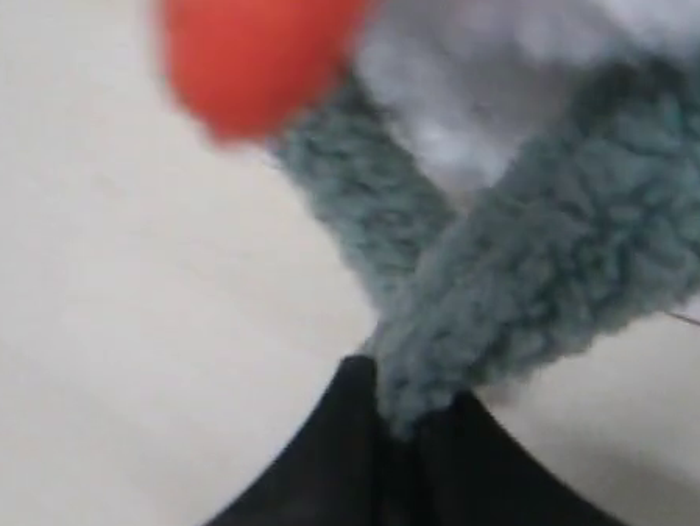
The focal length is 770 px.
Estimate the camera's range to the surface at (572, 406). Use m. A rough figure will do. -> 0.19 meters
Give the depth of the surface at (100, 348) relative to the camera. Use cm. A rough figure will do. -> 26 centimeters
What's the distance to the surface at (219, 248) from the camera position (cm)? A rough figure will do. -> 24 centimeters
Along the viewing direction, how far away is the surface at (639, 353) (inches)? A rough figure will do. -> 7 inches
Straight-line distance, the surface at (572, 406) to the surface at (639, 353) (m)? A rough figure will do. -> 0.02 meters
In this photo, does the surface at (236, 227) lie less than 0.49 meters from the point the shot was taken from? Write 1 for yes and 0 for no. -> 1
